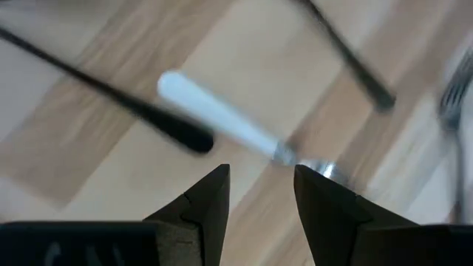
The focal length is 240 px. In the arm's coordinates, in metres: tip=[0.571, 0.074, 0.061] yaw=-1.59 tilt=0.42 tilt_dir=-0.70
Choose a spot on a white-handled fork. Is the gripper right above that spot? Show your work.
White-handled fork: at (214, 117)
Going straight down, the gripper lands at: (233, 159)
Error right in the image ≈ -0.013 m
Error up in the image ≈ 0.028 m
Image right, in the arm's axes = (cos(yaw), sin(yaw)) = (cos(-1.59), sin(-1.59)) = (-0.019, -1.000)
Image up, in the arm's axes = (-sin(yaw), cos(yaw)) = (1.000, -0.019)
Move = error right × image right + error up × image up = -0.013 × (-0.019, -1.000) + 0.028 × (1.000, -0.019) = (0.028, 0.012) m
Target = tip + move = (0.571, 0.074) + (0.028, 0.012) = (0.599, 0.086) m
Distance to move = √(0.028² + 0.012²) = 0.030 m
Lined up (within 0.02 m)? 0.030 ≥ 0.02, so no
